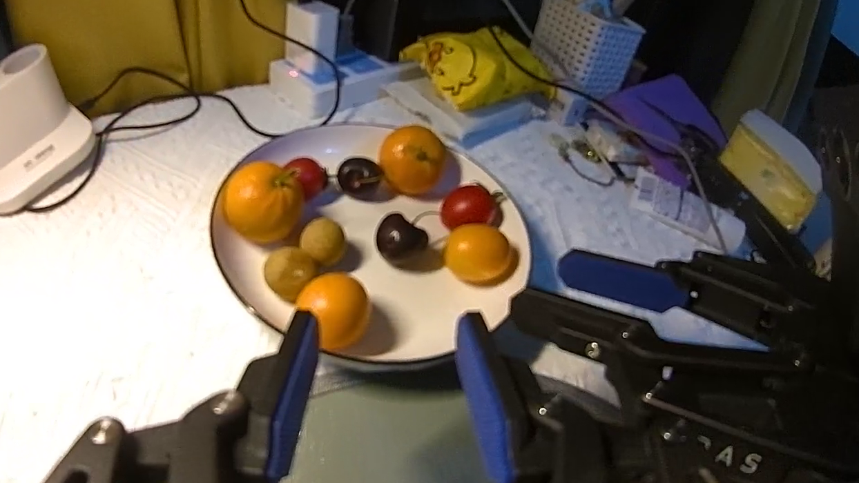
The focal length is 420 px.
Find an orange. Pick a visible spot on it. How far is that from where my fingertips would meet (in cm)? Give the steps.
Where the fingertips would meet: pixel (383, 330), depth ≈ 13.1 cm
Orange: pixel (333, 311), depth ≈ 17.6 cm
Ahead = object depth - fingertip depth = 17.6 - 13.1 = 4.5 cm
Right of the fingertips ≈ -2.1 cm
Down from the fingertips ≈ 0.4 cm
Total distance = √(ahead² + right² + down²) = √(4.5² + (-2.1)² + 0.4²) = 5.0 cm
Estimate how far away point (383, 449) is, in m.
0.165
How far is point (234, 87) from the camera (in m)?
0.365
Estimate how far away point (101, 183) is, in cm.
24.8
